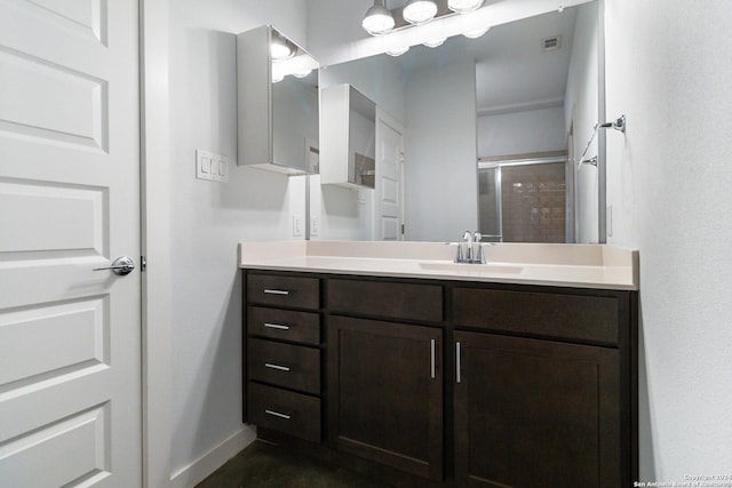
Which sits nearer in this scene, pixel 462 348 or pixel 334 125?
pixel 462 348

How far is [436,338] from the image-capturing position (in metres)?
1.27

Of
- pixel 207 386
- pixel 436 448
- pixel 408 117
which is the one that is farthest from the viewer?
pixel 408 117

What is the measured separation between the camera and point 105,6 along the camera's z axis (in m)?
1.17

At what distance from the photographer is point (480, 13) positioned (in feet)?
5.59

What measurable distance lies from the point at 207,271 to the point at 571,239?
62.3 inches

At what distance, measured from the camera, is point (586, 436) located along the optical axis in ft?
3.51

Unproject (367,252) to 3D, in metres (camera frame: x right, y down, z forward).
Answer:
(0.01, 0.04, 2.01)

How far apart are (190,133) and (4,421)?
43.1 inches

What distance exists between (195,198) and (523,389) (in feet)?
4.66

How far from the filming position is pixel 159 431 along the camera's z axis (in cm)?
134

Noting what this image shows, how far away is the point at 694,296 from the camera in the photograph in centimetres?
64

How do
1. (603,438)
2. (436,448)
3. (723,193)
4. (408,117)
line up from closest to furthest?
(723,193) < (603,438) < (436,448) < (408,117)

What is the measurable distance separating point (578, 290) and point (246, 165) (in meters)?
1.45

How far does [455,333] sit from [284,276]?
777 mm

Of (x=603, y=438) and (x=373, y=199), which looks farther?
(x=373, y=199)

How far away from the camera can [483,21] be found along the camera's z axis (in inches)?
67.1

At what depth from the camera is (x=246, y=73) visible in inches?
65.9

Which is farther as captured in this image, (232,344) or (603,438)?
(232,344)

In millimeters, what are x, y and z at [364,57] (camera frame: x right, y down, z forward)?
(-10, -1052, 2020)

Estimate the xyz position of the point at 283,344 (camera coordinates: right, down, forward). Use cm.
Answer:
(-37, 45, 159)

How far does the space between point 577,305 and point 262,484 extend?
1.38m

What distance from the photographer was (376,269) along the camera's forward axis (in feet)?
4.81
